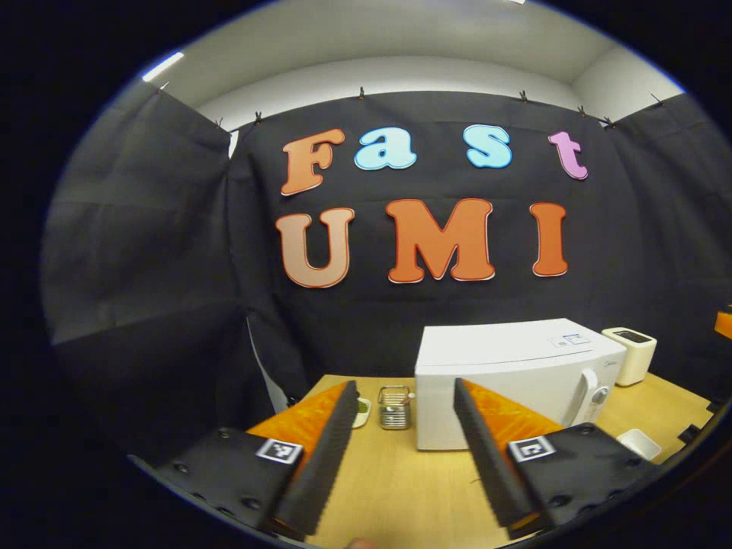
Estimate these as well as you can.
relative depth the spot at pixel <470, 132> wrt the spot at pixel <415, 411> (cm):
21
sensor-to-spot at pixel <447, 350> distance (cm):
42
distance camera to the spot at pixel <502, 372> (cm):
31
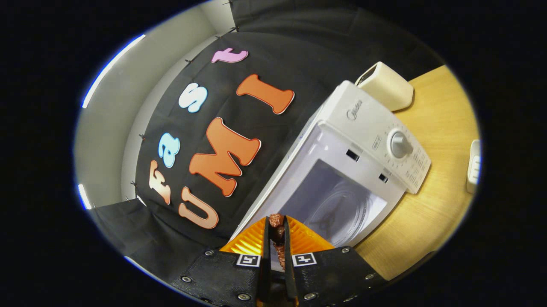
relative depth the spot at pixel <184, 123> wrt the white microwave at <363, 127> (cm):
56
sensor-to-spot at pixel <216, 185> distance (cm):
68
distance camera to the spot at pixel <366, 151> (cm):
14
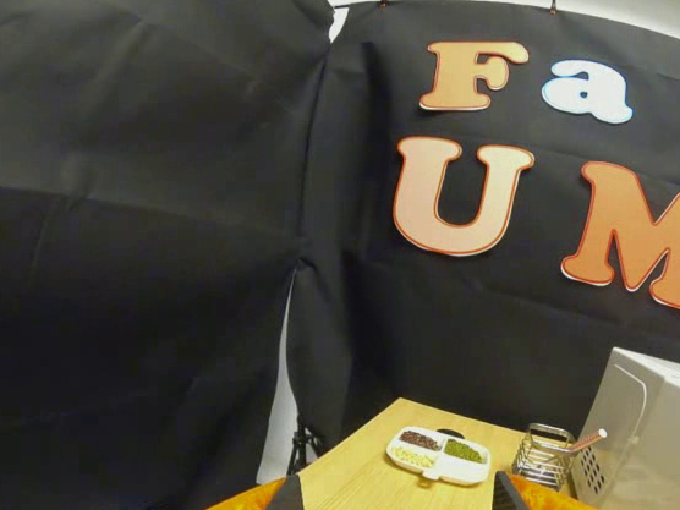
relative depth the spot at pixel <318, 362> wrt the spot at pixel <522, 198> (cm):
25
sensor-to-white divided dish at <439, 455> distance (cm):
51
distance camera to the spot at pixel <602, 275> (cm):
71
